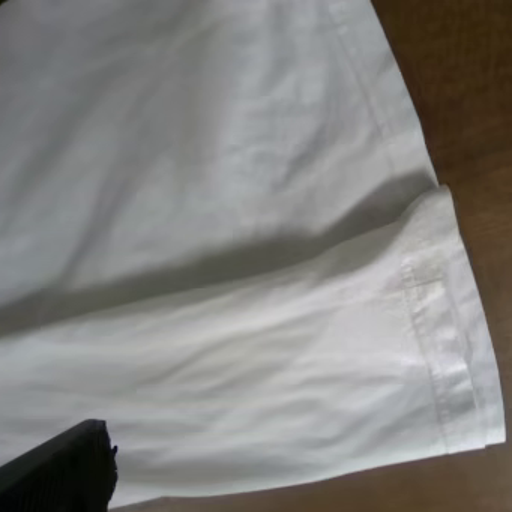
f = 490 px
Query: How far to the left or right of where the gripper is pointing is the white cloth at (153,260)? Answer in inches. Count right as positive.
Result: -3.8
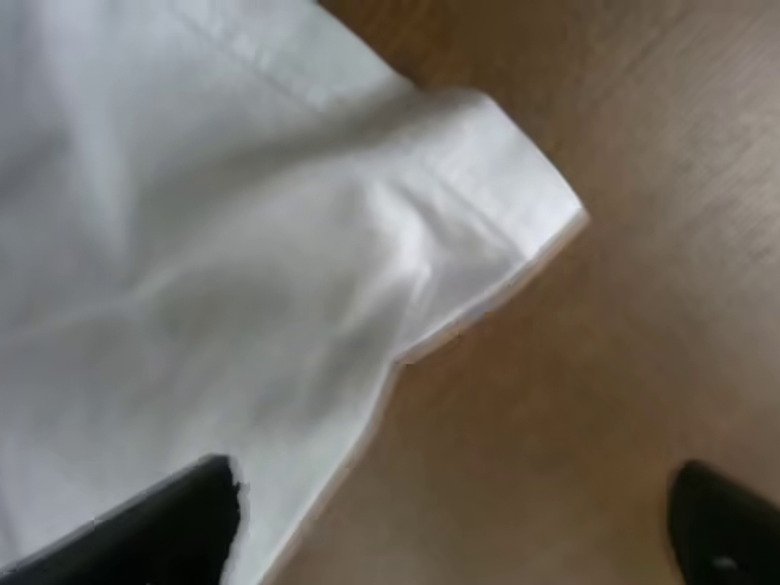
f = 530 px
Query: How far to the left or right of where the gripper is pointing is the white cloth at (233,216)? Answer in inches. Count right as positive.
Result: -2.3
